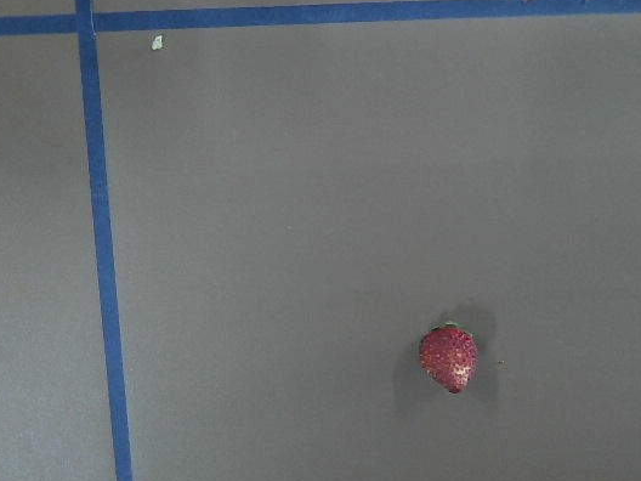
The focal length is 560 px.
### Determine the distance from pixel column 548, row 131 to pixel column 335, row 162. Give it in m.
0.116 m

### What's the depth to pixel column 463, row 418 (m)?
0.328 m

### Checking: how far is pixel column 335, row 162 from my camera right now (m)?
0.308 m

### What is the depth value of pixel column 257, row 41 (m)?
0.300 m

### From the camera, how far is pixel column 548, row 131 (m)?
0.301 m

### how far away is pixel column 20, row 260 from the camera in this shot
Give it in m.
0.324 m

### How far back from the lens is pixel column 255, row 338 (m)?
0.326 m

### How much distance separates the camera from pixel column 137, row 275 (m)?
0.323 m

